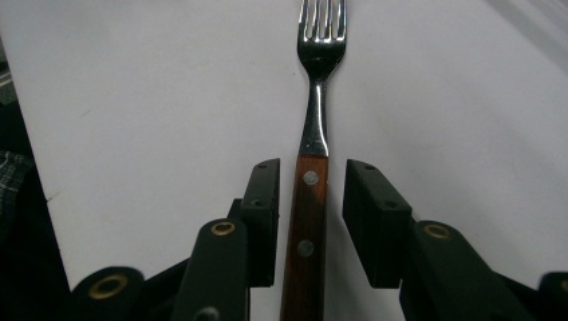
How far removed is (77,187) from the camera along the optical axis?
0.135m

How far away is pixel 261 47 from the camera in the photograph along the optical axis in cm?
14.9

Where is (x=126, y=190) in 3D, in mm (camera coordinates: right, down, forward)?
(-71, 13, 131)

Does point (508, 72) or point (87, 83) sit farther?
point (87, 83)

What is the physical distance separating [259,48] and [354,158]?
7.5 cm

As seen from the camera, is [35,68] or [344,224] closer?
[344,224]

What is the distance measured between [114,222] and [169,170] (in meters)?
0.032

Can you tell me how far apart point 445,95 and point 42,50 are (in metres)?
0.218

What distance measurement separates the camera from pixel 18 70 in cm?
16.4

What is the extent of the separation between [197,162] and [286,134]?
4.2 centimetres

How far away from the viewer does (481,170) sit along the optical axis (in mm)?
116

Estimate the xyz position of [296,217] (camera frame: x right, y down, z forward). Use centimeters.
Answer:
(0.4, 1.8, 9.5)

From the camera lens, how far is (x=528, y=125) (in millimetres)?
120

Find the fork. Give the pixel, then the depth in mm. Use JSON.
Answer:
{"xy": [315, 121], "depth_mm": 114}

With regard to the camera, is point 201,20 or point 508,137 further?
point 201,20

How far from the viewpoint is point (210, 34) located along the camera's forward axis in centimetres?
15.6

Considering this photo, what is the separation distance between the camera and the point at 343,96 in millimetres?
134

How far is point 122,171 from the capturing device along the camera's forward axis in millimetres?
135
